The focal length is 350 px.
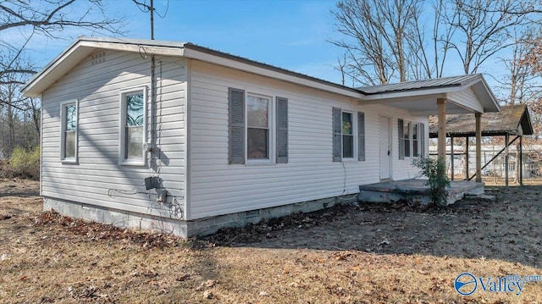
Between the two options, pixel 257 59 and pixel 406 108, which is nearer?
pixel 257 59

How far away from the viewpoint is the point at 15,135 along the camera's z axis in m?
29.3

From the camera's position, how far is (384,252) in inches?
202

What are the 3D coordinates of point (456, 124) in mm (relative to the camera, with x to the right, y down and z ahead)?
(8170, -1196, 15625)

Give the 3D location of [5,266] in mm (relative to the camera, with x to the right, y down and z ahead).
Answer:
(-3575, 1540, 4766)

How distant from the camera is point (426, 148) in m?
13.7

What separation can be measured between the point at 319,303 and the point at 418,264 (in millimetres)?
1834

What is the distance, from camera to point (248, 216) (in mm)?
6707

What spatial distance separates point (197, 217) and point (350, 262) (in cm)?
250

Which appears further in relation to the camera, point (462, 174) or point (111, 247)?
point (462, 174)

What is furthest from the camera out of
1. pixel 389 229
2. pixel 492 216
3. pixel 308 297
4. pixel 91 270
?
pixel 492 216

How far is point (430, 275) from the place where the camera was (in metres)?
4.14

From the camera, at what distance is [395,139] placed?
11.8 meters

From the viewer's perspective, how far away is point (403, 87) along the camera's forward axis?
9.27 metres

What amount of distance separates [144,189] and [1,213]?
506 cm

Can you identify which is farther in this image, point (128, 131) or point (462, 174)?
point (462, 174)

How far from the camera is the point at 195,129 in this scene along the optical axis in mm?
5699

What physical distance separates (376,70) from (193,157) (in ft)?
75.4

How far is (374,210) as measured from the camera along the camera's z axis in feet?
28.8

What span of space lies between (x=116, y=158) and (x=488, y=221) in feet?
24.9

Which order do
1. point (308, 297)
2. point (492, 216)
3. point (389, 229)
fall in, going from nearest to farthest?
point (308, 297), point (389, 229), point (492, 216)

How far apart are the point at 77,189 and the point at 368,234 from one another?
6.28 m

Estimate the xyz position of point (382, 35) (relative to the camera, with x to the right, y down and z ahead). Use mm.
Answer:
(8009, -8405, 25453)
